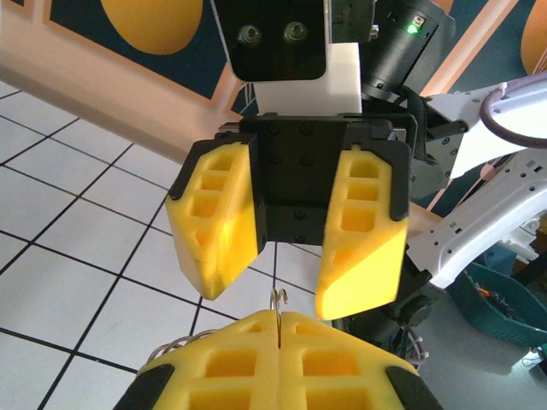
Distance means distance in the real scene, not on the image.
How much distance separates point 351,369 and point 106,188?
50.4cm

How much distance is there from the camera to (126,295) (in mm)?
380

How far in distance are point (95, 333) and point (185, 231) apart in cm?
28.6

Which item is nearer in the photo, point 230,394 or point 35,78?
point 230,394

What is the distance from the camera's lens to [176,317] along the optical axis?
388 millimetres

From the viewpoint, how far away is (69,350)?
1.014ft

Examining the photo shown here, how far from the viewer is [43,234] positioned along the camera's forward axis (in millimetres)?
387

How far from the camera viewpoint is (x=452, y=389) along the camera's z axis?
518mm

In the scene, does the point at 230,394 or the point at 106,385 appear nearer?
the point at 230,394

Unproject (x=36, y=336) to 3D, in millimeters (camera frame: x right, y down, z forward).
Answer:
(-214, 118, 305)

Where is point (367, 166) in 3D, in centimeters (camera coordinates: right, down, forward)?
(3.6, -1.6, 12.9)

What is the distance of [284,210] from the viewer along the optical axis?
0.177 m

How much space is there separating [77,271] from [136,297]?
7.1cm

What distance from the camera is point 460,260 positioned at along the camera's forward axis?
0.411 metres

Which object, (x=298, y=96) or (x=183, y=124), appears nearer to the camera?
(x=298, y=96)

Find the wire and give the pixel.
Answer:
(279,297)

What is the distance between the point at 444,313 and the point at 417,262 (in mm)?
332

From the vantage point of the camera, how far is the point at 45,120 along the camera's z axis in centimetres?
54.7
